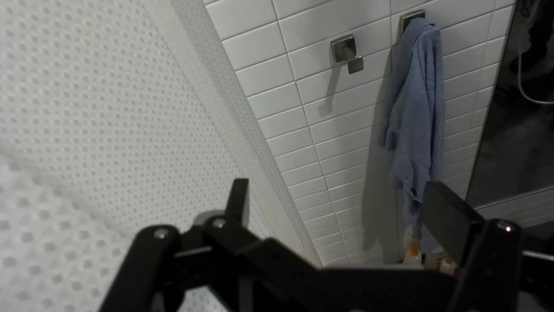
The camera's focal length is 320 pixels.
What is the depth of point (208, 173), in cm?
37.3
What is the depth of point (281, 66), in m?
0.752
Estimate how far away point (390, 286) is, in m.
0.087
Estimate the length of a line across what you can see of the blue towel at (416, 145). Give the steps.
Real size ~ 16.4 cm
Opposite edges: (385, 148), (443, 144)
Size in the image = sqrt((443 - 385)**2 + (148 - 144)**2) = 58 px
